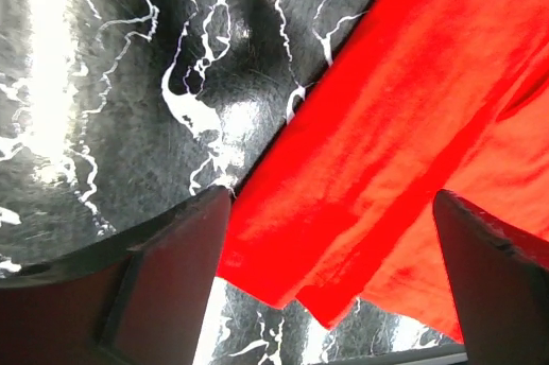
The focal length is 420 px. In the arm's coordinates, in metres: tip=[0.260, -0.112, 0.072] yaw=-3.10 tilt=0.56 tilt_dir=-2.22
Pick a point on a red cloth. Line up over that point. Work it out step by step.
Red cloth: at (505, 75)
Where the gripper would land: (287, 136)
Offset right in the picture ≈ 0.121 m
Offset up in the picture ≈ 0.020 m
Picture right, in the arm's axes = (cos(yaw), sin(yaw)) = (cos(-3.10), sin(-3.10)) = (-0.999, -0.042)
Picture up, in the arm's axes = (-sin(yaw), cos(yaw)) = (0.042, -0.999)
Move = offset right × picture right + offset up × picture up = 0.121 × (-0.999, -0.042) + 0.020 × (0.042, -0.999) = (-0.120, -0.025) m
New position = tip + move = (0.260, -0.112) + (-0.120, -0.025) = (0.140, -0.137) m
Length of the move = √((-0.120)² + (-0.025)²) = 0.123 m
Lined up to begin with (within 0.02 m)? 0.123 ≥ 0.02, so no
